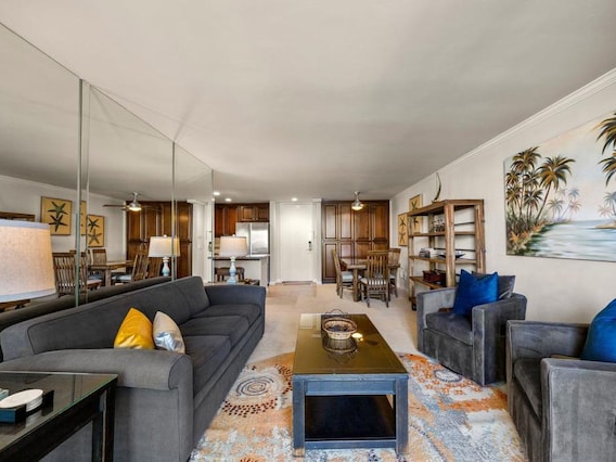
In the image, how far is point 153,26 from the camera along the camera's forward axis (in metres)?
1.44

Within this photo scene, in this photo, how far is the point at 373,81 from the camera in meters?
1.90

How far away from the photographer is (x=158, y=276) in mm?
3587

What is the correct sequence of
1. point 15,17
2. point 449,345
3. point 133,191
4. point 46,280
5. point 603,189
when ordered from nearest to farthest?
point 46,280
point 15,17
point 603,189
point 449,345
point 133,191

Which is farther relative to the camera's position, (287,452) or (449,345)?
(449,345)

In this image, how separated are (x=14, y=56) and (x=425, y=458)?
3.39 m

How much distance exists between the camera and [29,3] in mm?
1333

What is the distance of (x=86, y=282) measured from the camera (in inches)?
81.4

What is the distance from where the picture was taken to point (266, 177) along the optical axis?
4.76m

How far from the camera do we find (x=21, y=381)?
3.77 ft

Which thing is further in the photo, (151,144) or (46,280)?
(151,144)

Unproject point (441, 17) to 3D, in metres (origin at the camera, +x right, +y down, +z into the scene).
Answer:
(0.69, -1.10, 1.34)

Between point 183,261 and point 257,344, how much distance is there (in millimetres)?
3003

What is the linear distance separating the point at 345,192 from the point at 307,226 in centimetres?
179

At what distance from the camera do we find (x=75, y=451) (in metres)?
1.26

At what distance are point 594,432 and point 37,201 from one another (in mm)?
3343

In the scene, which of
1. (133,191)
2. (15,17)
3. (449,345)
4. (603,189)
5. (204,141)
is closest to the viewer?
(15,17)

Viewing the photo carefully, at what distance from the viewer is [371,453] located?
148 cm

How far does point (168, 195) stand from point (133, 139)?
1.24 m

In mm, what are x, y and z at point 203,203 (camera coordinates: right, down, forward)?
(-1849, -497, 4816)

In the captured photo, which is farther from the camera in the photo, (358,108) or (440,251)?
(440,251)

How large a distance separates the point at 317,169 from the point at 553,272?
3167 mm

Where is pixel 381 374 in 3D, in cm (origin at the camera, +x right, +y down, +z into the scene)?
(40, 78, 144)
